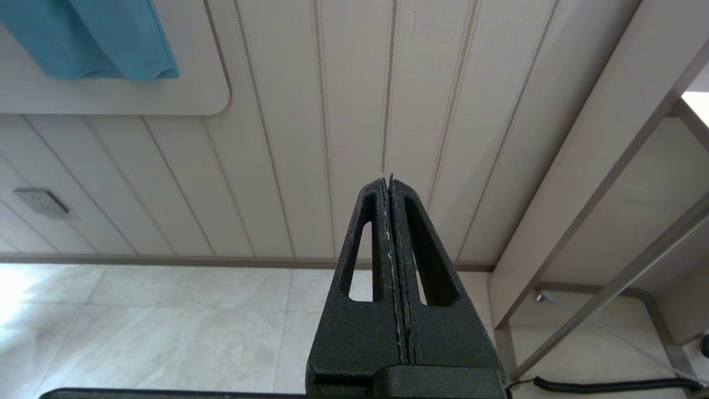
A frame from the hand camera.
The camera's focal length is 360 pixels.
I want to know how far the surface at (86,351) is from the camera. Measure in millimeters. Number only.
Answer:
904
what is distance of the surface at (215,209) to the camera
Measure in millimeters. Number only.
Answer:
871
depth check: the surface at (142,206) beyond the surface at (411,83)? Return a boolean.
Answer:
True
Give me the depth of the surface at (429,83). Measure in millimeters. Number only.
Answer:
616
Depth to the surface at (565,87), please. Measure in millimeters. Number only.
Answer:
615
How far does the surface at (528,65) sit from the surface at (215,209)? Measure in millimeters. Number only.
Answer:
725
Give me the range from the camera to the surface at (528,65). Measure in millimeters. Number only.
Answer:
586
